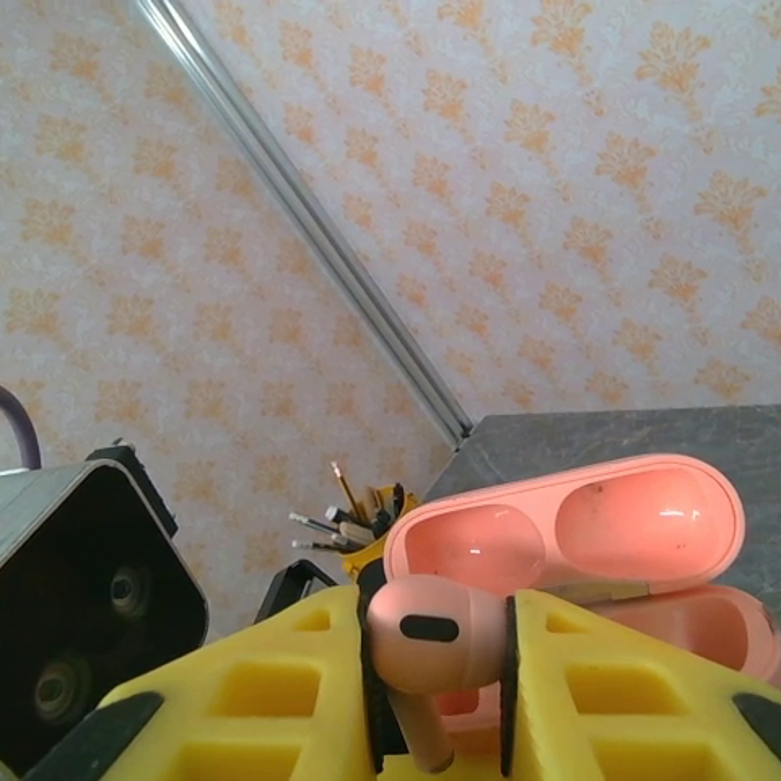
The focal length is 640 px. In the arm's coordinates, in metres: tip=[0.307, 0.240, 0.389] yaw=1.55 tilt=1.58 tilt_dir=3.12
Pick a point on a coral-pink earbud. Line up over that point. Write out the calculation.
Coral-pink earbud: at (440, 637)
Spot straight below the gripper: (448, 624)
Error right in the picture ~ 0.003 m
Error up in the picture ~ -0.011 m
Picture right, in the arm's axes = (cos(yaw), sin(yaw)) = (cos(1.55), sin(1.55)) = (0.021, 1.000)
Picture up, in the arm's axes = (-sin(yaw), cos(yaw)) = (-1.000, 0.021)
Move = error right * picture right + error up * picture up = 0.003 * (0.021, 1.000) + (-0.011) * (-1.000, 0.021) = (0.011, 0.003) m
Target = tip + move = (0.307, 0.240) + (0.011, 0.003) = (0.318, 0.243) m
Distance to move = sqrt(0.011**2 + 0.003**2) = 0.011 m
Lined up before the move (within 0.02 m)? 0.011 < 0.02, so yes
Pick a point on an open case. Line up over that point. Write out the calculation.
Open case: at (571, 537)
Spot straight below the gripper: (448, 624)
Error right in the picture ~ 0.019 m
Error up in the picture ~ 0.019 m
Picture right, in the arm's axes = (cos(yaw), sin(yaw)) = (cos(1.55), sin(1.55)) = (0.021, 1.000)
Picture up, in the arm's axes = (-sin(yaw), cos(yaw)) = (-1.000, 0.021)
Move = error right * picture right + error up * picture up = 0.019 * (0.021, 1.000) + 0.019 * (-1.000, 0.021) = (-0.019, 0.019) m
Target = tip + move = (0.307, 0.240) + (-0.019, 0.019) = (0.288, 0.259) m
Distance to move = sqrt((-0.019)**2 + 0.019**2) = 0.027 m
Lined up before the move (within 0.02 m)? 0.027 >= 0.02, so no
